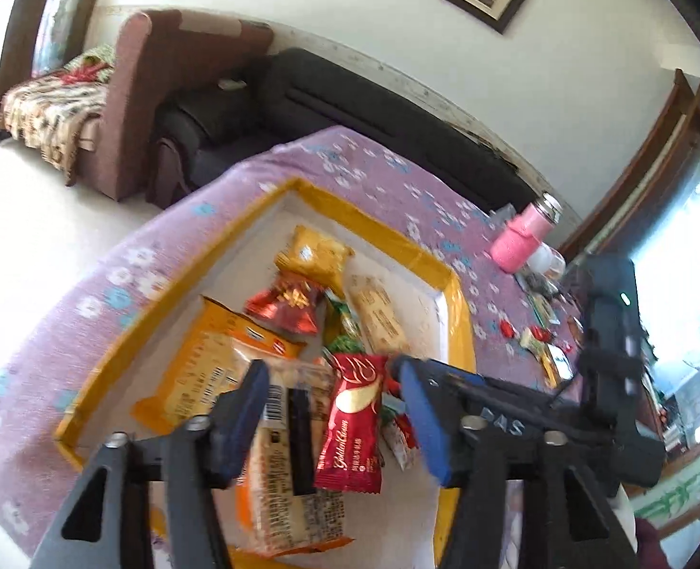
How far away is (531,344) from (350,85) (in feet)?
4.942

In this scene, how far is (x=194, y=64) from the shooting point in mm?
902

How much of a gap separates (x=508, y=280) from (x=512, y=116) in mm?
1492

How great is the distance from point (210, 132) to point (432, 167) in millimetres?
1122

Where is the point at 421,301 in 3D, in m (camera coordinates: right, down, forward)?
(0.085, 0.020, 0.343)

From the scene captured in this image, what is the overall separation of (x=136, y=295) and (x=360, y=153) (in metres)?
0.551

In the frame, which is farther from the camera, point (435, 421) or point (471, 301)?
point (471, 301)

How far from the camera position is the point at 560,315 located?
611 millimetres

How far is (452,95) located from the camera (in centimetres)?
142.1

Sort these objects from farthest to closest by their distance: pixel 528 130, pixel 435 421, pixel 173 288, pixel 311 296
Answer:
pixel 528 130, pixel 311 296, pixel 173 288, pixel 435 421

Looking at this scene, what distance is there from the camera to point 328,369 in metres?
0.181

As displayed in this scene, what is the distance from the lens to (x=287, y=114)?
1338 mm

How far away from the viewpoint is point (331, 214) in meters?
0.328

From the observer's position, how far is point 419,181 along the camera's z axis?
67.3 centimetres

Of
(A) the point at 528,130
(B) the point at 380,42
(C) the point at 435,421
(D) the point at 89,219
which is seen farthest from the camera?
(A) the point at 528,130

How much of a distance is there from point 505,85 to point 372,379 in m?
1.917

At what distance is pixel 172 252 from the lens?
0.207 m

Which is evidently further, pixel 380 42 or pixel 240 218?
pixel 380 42

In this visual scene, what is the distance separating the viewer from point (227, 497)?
0.403 feet

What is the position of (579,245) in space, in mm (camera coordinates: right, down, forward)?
(1484, -254, 1463)

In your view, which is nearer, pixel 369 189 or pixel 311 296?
pixel 311 296

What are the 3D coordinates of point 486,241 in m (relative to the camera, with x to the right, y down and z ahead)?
(0.321, -0.100, 0.634)

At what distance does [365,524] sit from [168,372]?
158mm
